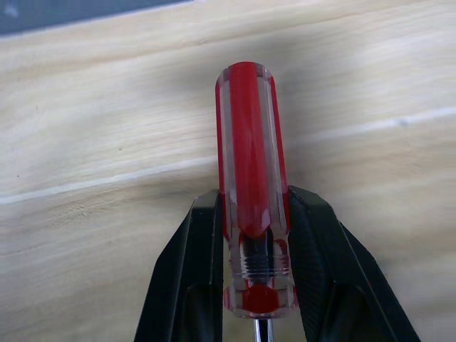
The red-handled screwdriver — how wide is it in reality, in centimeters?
2.3 cm.
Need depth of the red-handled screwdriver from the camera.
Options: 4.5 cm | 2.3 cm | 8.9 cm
8.9 cm
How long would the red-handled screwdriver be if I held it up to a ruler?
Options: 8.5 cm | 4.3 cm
8.5 cm
